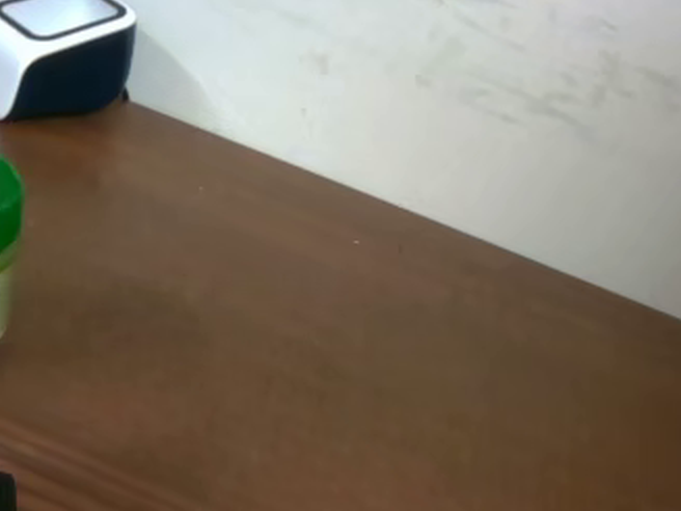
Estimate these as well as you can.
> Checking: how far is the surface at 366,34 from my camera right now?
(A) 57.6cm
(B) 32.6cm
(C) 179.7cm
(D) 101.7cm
A
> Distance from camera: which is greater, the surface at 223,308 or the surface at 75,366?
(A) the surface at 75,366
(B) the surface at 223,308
B
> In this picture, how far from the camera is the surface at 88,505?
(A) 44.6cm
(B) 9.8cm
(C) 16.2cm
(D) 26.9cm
D
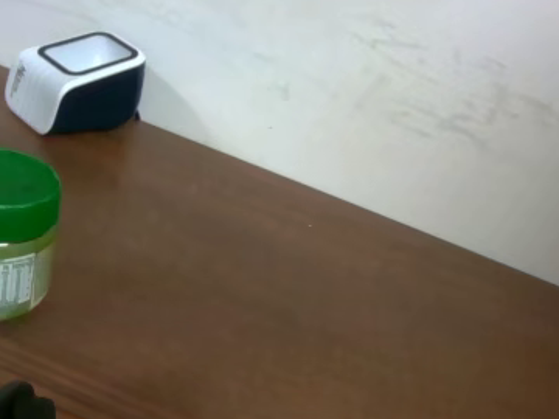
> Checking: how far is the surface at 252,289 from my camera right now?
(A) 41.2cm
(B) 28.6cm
A
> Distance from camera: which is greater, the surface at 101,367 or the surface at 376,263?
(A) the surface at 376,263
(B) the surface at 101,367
A
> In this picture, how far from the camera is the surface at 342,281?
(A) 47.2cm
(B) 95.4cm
A
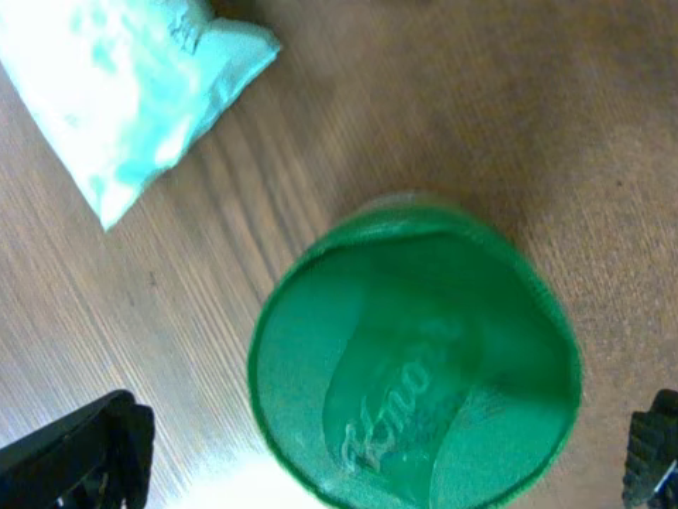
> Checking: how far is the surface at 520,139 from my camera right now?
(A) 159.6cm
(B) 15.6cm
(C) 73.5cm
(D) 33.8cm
B
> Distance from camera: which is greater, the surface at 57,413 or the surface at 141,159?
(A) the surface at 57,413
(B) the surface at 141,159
A
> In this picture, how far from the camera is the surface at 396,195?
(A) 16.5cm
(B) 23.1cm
A
